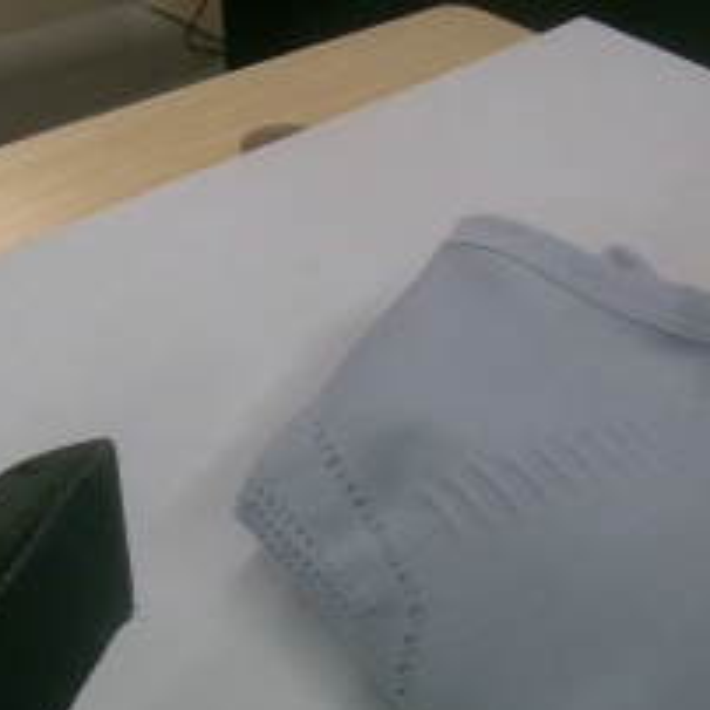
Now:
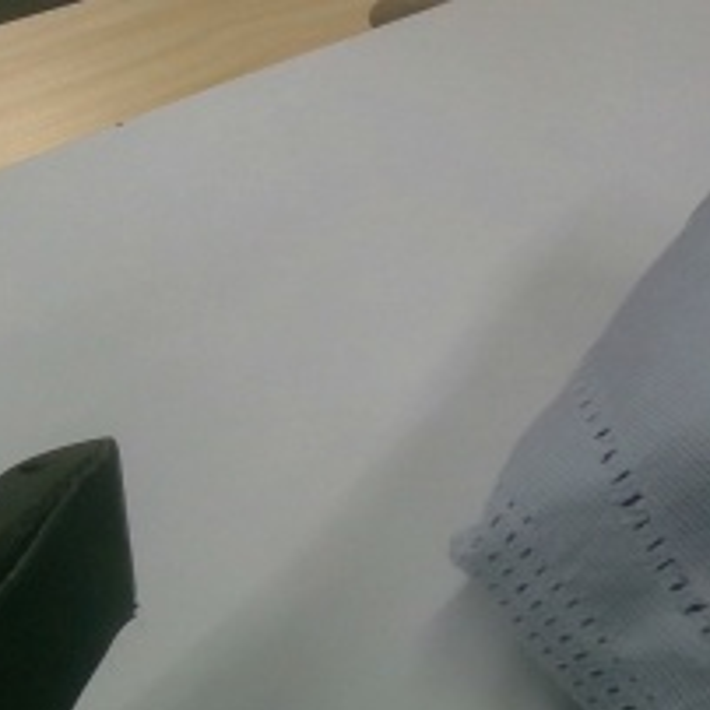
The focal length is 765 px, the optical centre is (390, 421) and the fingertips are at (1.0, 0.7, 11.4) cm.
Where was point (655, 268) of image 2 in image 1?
[378, 319]
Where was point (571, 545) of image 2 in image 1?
[298, 493]
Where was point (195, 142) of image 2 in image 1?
[87, 250]
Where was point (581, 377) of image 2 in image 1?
[317, 391]
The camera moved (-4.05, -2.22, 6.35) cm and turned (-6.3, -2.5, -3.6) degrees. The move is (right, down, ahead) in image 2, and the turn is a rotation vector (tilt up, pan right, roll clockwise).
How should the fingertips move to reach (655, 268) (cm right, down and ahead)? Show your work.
In image 1: (378, 319)
Lens distortion: small
With the camera's turn undone = (378, 319) rotated by (6.3, 2.5, 3.6) degrees = (421, 232)
Parallax in x = 421 - 655 = -234 px
Pixels from centre = 421 - 390 = 31 px
Depth = (focal length × move right - pixels from centre × move ahead) / parallax = (765 × (-4.05) - 31 × 6.35) / (-234) = (-3098.25 - 196.85) / (-234) = -3295.1 / (-234) = 14.1 cm
Right of the camera = (x - centre x) × depth / focal length = (655 - 390) × 14.1 / 765 = 4.9 cm
Down from the camera = (y - centre y) × depth / focal length = (268 - 421) × 14.1 / 765 = -2.8 cm
Offset = (right, down, depth) - fingertips = (4.9, -2.8, 14.1) - (1.0, 0.7, 11.4) = (3.9, -3.5, 2.7) cm
Between the fingers? no
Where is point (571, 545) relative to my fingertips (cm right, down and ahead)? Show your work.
In image 1: (298, 493)
Lens distortion: small
With the camera's turn undone = (298, 493) rotated by (6.3, 2.5, 3.6) degrees = (330, 404)
Parallax in x = 330 - 571 = -241 px
Pixels from centre = 330 - 390 = -60 px
Depth = (focal length × move right - pixels from centre × move ahead) / parallax = (765 × (-4.05) - (-60) × 6.35) / (-241) = (-3098.25 - (-381)) / (-241) = -2717.25 / (-241) = 11.3 cm
Right of the camera = (x - centre x) × depth / focal length = (571 - 390) × 11.3 / 765 = 2.7 cm
Down from the camera = (y - centre y) × depth / focal length = (545 - 421) × 11.3 / 765 = 1.8 cm
Offset = (right, down, depth) - fingertips = (2.7, 1.8, 11.3) - (1.0, 0.7, 11.4) = (1.7, 1.1, -0.1) cm
Between the fingers? maybe
